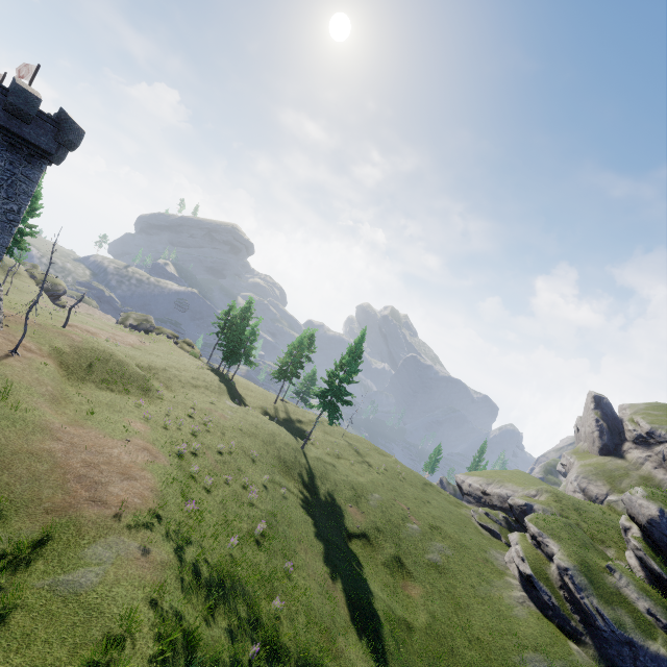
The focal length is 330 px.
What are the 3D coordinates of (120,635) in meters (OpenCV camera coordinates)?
(-6.00, 8.49, 9.38)

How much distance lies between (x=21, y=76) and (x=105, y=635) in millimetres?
41143

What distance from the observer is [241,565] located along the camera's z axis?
1689 cm

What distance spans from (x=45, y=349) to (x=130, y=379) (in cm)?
641

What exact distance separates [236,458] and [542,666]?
1038 inches

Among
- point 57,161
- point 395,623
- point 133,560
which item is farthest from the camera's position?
point 57,161

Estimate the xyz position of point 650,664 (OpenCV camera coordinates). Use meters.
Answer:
(22.53, 23.49, 23.67)

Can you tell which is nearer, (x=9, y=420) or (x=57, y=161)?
(x=9, y=420)

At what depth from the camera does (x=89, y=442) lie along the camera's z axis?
17.5 m

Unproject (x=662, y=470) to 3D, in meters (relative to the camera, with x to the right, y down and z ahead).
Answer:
(49.82, 20.77, 50.53)

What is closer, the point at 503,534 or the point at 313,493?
the point at 313,493

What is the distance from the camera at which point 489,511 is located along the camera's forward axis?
43438 millimetres

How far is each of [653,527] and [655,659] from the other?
9877 millimetres

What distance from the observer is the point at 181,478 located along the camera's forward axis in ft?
64.1

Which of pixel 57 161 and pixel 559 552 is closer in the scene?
pixel 57 161

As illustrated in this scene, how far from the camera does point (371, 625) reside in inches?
793

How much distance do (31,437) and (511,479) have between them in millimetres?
56533

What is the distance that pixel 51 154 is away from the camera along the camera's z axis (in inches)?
912

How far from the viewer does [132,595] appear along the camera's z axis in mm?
10680

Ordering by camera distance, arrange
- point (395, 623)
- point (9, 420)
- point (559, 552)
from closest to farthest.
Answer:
point (9, 420)
point (395, 623)
point (559, 552)

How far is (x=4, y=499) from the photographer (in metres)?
12.6

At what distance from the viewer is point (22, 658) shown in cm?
837

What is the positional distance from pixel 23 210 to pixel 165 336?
4183 cm
